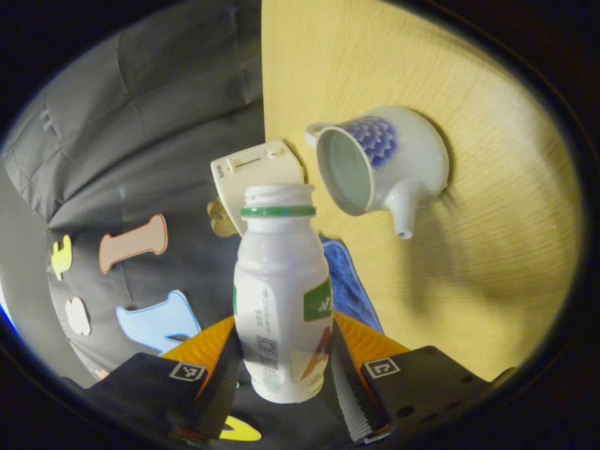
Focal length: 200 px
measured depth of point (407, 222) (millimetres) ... 97
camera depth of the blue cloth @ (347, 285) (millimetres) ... 360
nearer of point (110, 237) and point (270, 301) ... point (270, 301)
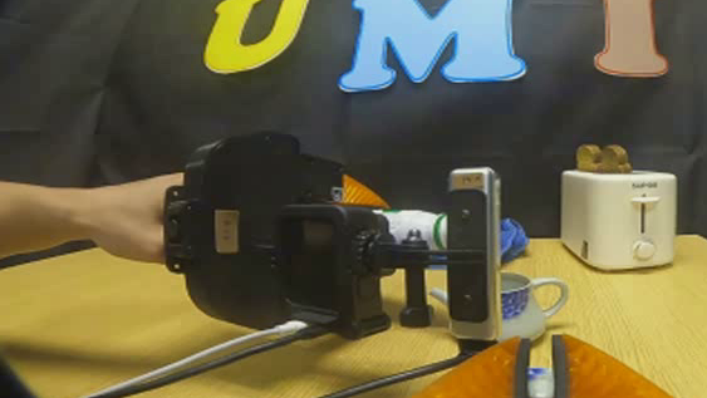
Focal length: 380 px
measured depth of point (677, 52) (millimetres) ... 458
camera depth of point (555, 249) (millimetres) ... 564
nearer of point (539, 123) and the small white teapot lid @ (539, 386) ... small white teapot lid @ (539, 386)
